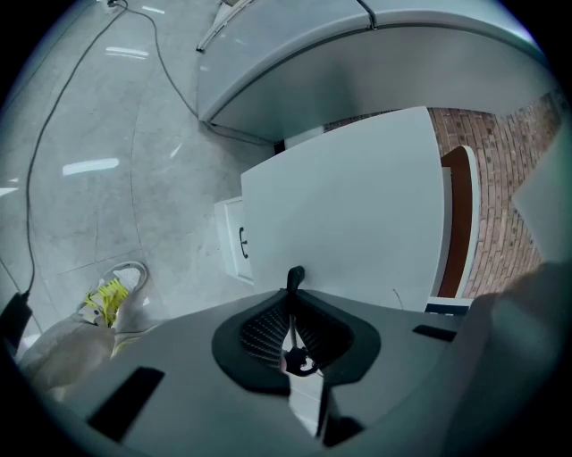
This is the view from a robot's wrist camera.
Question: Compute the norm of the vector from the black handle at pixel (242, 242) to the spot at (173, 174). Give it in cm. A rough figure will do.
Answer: They're about 34 cm apart.

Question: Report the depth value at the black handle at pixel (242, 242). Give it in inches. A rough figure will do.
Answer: The camera is 17 in from the black handle at pixel (242, 242).

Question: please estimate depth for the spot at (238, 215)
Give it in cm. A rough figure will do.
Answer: Depth: 44 cm.

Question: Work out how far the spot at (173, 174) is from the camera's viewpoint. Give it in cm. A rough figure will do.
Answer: I'd estimate 37 cm.

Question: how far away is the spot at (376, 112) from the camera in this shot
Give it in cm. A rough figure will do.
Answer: Its depth is about 52 cm.

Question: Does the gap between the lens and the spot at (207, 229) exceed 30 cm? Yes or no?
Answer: yes

